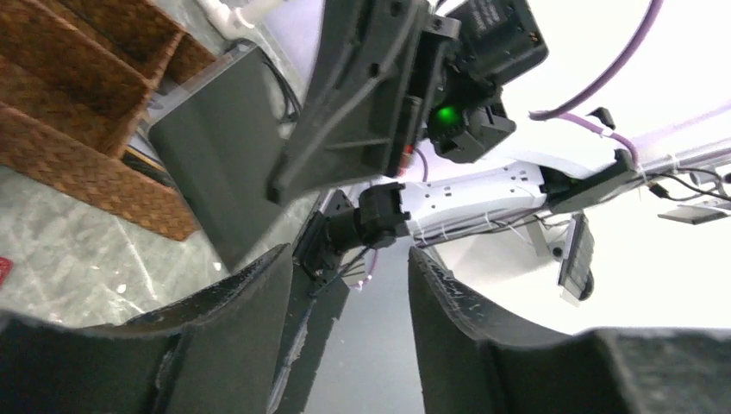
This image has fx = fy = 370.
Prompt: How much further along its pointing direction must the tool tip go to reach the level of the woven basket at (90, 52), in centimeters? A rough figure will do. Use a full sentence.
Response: Moving straight along its axis, the tool tip reaches the level of the woven basket at (90, 52) after 21 centimeters.

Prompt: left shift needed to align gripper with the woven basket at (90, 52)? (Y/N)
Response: Y

